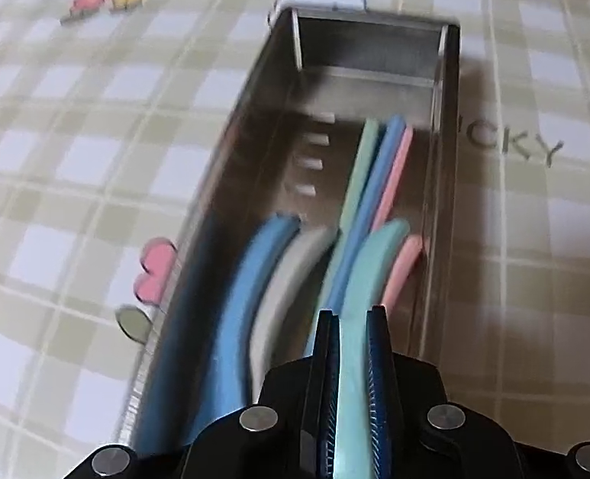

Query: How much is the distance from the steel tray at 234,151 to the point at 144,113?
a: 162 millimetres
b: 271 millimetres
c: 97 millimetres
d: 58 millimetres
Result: c
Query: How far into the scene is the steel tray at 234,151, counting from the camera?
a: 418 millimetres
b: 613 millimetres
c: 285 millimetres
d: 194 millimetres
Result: d
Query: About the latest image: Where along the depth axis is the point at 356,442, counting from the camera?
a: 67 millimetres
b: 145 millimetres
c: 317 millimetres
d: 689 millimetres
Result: b
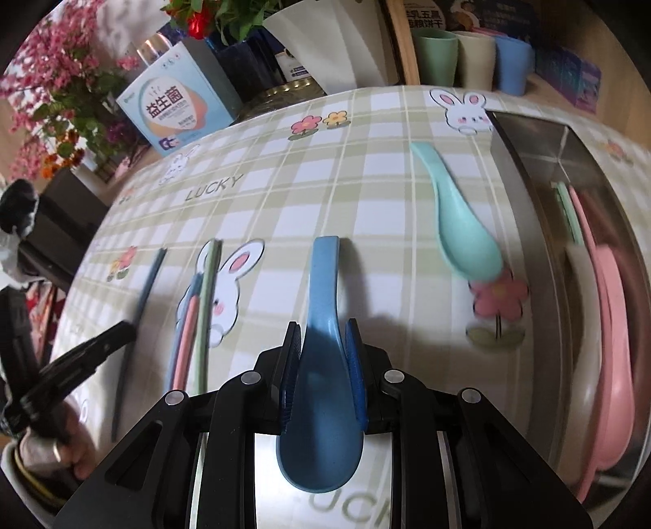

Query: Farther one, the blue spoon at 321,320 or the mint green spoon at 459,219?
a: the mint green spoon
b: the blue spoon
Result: a
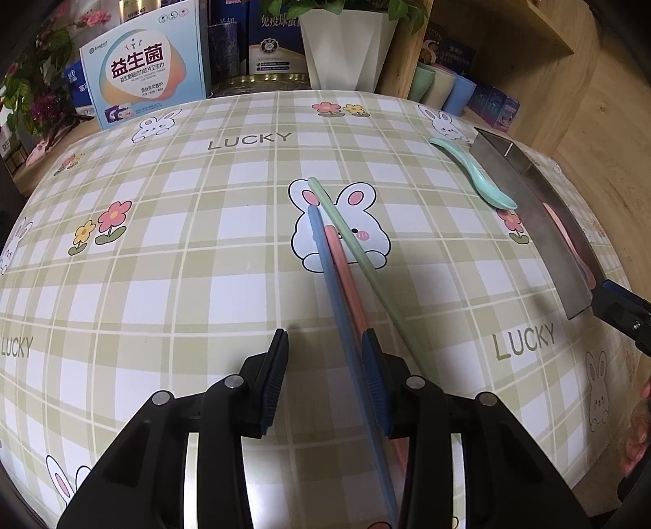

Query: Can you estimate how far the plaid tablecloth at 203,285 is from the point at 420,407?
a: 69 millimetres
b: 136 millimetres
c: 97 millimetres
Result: b
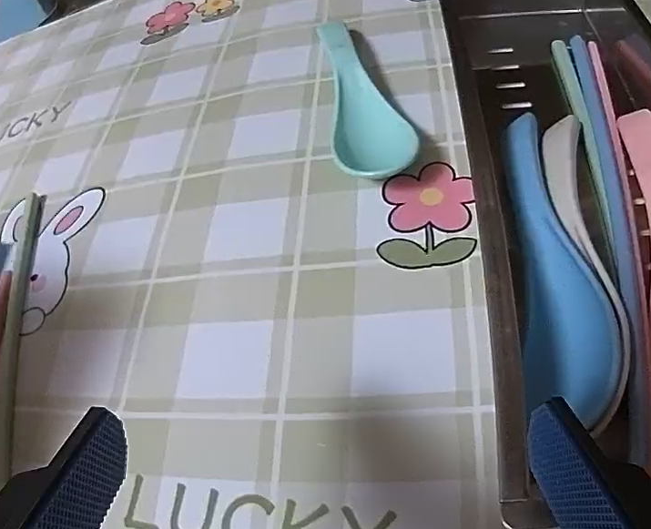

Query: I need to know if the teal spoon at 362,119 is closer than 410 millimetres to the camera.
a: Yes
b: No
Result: a
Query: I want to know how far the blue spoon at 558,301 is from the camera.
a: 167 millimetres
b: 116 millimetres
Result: a
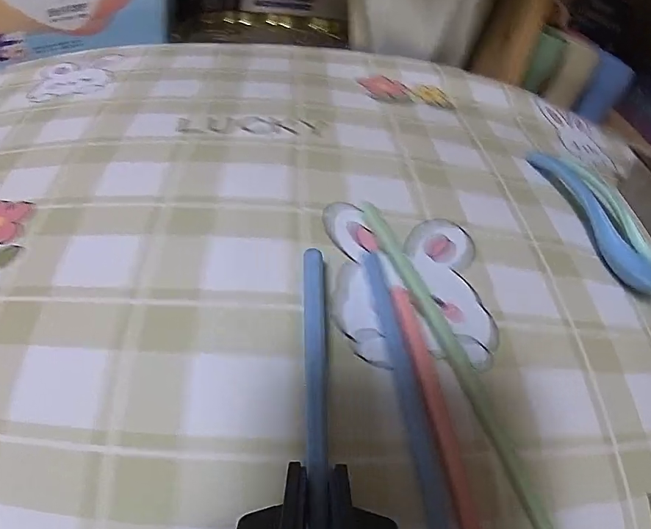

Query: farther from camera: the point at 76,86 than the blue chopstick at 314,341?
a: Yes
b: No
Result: a
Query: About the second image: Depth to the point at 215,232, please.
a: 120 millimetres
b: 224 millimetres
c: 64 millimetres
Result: b
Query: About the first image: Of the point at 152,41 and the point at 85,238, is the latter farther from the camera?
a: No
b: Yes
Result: a
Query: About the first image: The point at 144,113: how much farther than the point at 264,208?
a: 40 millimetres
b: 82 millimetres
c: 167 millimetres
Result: a
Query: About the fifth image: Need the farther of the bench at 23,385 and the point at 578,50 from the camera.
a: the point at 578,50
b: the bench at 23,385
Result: a
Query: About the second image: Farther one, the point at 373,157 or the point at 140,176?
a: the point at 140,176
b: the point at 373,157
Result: a
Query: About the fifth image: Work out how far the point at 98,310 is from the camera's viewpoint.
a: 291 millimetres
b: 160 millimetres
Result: b
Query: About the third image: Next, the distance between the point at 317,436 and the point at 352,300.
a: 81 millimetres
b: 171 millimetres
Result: a
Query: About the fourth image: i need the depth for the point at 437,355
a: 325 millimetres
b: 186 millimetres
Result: b
